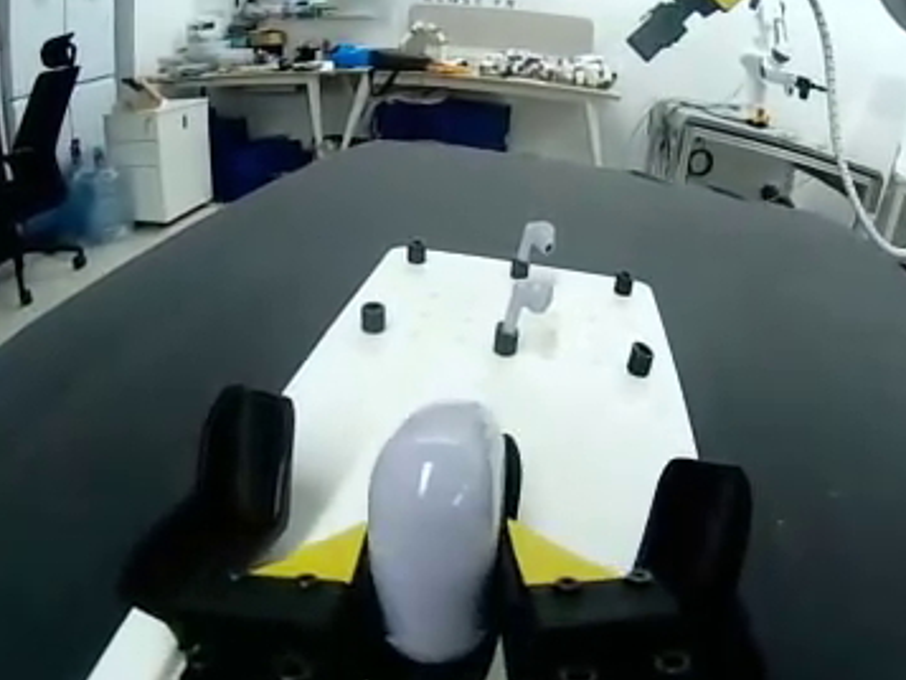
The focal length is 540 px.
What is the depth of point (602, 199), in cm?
49.9
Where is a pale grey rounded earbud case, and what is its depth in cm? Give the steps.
Position in the image: (440, 488)
Edge pixels: (369, 528), (499, 534)
Apparent size = √((499 − 369)² + (534 − 528)²) = 130 px
Real size ≈ 2.4 cm
Depth = focal length × real size ÷ apparent size = 540 × 2.4 ÷ 130 = 10.0 cm
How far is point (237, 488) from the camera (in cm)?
12.2
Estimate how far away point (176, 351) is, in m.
0.23
